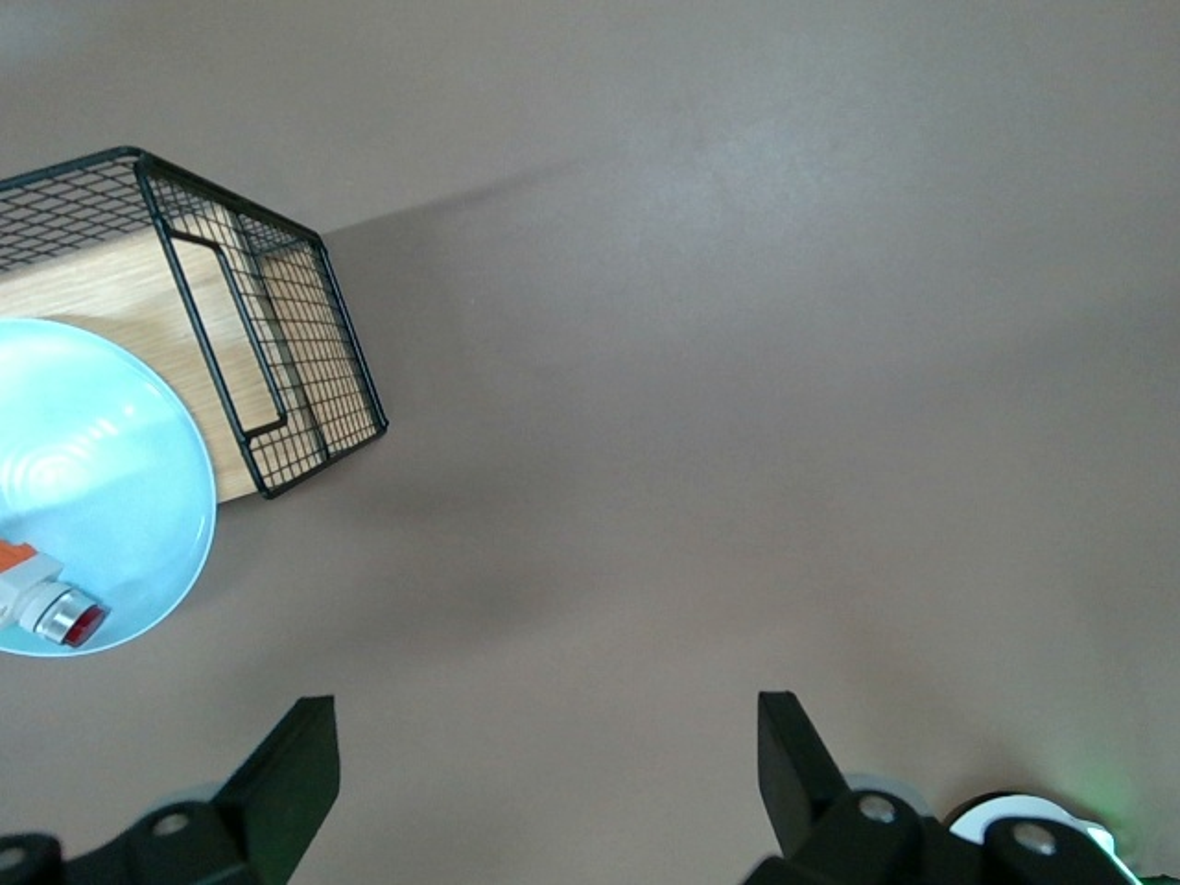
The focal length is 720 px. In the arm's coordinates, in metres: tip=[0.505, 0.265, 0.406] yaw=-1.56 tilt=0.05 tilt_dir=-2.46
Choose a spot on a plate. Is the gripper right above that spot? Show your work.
Plate: at (83, 471)
Where the gripper would land: (560, 442)
Offset right in the image: about -0.264 m
Offset up in the image: about 0.013 m, after correcting for the viewing angle (in raw pixels, the point is below the landing spot)
Image right, in the arm's axes = (cos(yaw), sin(yaw)) = (cos(-1.56), sin(-1.56)) = (0.011, -1.000)
Image up, in the arm's axes = (-sin(yaw), cos(yaw)) = (1.000, 0.011)
Move = offset right * image right + offset up * image up = -0.264 * (0.011, -1.000) + 0.013 * (1.000, 0.011) = (0.010, 0.264) m
New position = tip + move = (0.505, 0.265) + (0.010, 0.264) = (0.515, 0.529) m
Length of the move = sqrt(0.010^2 + 0.264^2) = 0.264 m
Lined up (within 0.02 m)? 0.264 >= 0.02, so no
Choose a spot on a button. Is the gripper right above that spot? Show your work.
Button: at (41, 600)
Where the gripper would land: (560, 442)
Offset right in the image: about -0.283 m
Offset up in the image: about -0.054 m
Image right, in the arm's axes = (cos(yaw), sin(yaw)) = (cos(-1.56), sin(-1.56)) = (0.011, -1.000)
Image up, in the arm's axes = (-sin(yaw), cos(yaw)) = (1.000, 0.011)
Move = offset right * image right + offset up * image up = -0.283 * (0.011, -1.000) + (-0.054) * (1.000, 0.011) = (-0.057, 0.282) m
New position = tip + move = (0.505, 0.265) + (-0.057, 0.282) = (0.448, 0.547) m
Length of the move = sqrt((-0.057)^2 + 0.282^2) = 0.288 m
Lined up (within 0.02 m)? 0.288 >= 0.02, so no
